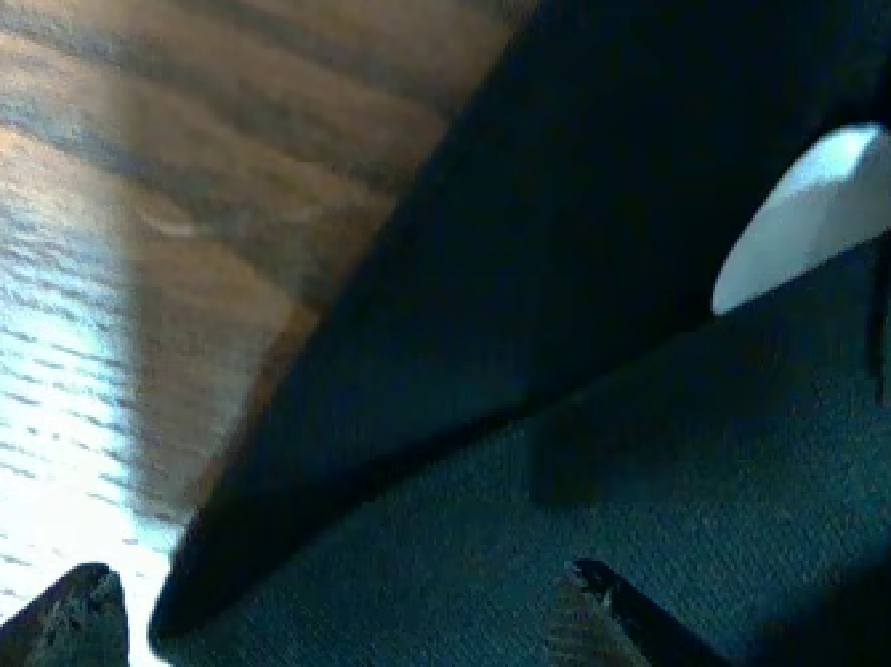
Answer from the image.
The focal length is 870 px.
Q: How far am I from the white tag, measured at the fingertips (centimeters)?
A: 7.7cm
